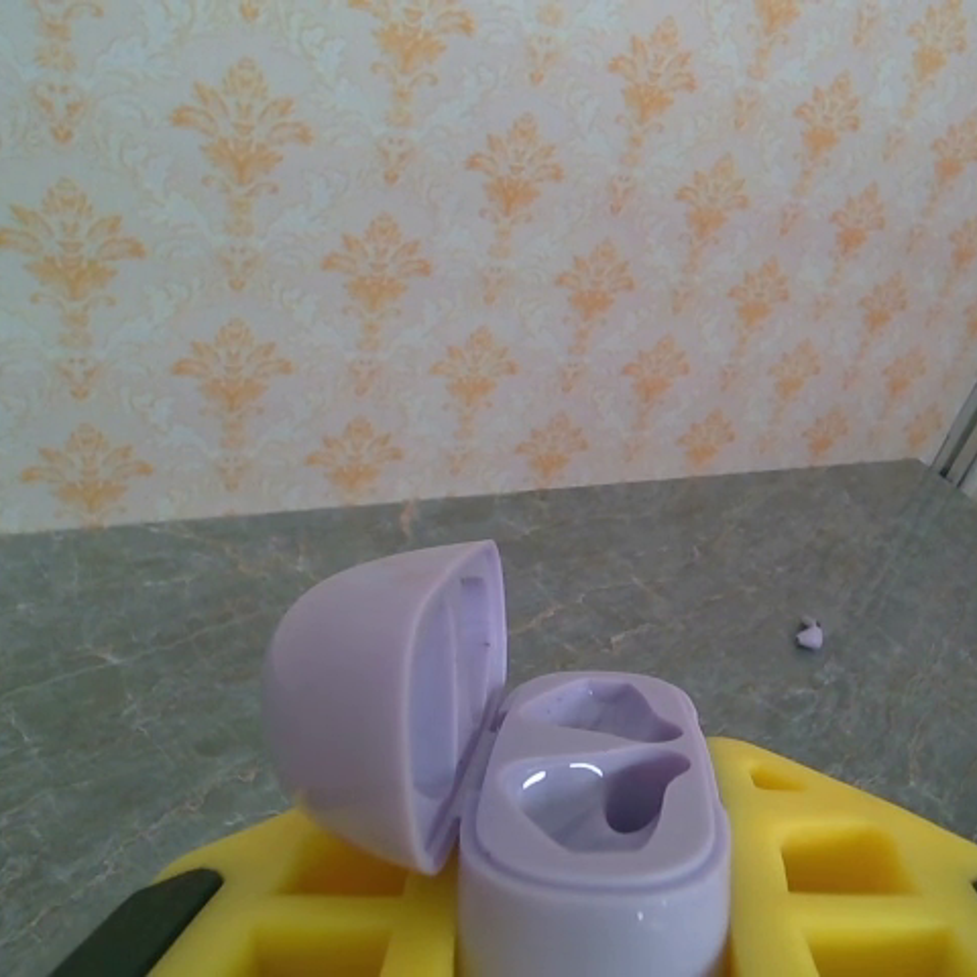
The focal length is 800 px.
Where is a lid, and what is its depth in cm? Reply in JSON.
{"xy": [385, 660], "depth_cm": 6.2}
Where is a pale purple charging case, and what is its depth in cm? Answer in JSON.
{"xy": [577, 792], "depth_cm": 7.1}
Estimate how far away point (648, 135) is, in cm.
47.0
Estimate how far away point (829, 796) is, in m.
0.076
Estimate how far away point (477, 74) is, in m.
0.405
